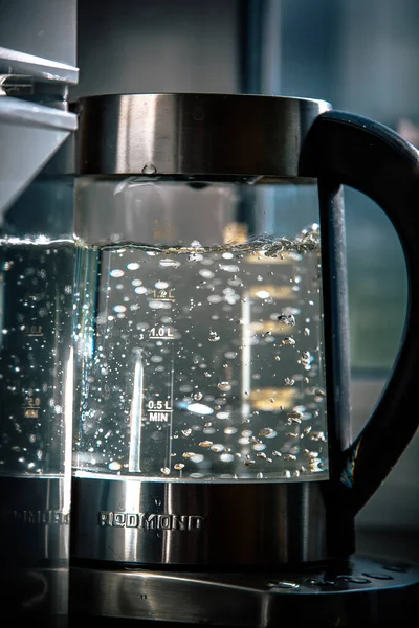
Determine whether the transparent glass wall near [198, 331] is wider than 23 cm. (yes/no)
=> no
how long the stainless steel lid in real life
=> 11.9 cm
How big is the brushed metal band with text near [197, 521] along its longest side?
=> 13.2 cm
